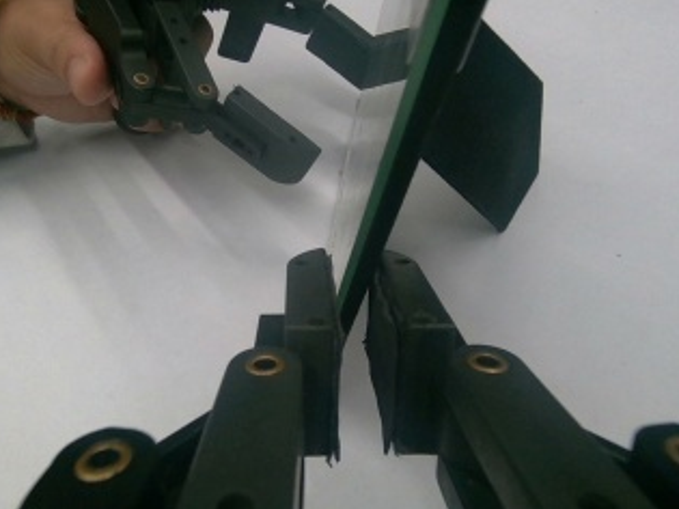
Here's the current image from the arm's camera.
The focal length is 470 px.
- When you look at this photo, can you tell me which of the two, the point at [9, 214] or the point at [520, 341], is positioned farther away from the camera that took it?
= point at [9, 214]
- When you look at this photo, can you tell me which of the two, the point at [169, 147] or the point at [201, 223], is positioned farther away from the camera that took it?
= point at [169, 147]
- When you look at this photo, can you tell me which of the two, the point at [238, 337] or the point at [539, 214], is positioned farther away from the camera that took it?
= point at [539, 214]
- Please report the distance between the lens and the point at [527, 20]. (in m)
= 0.342
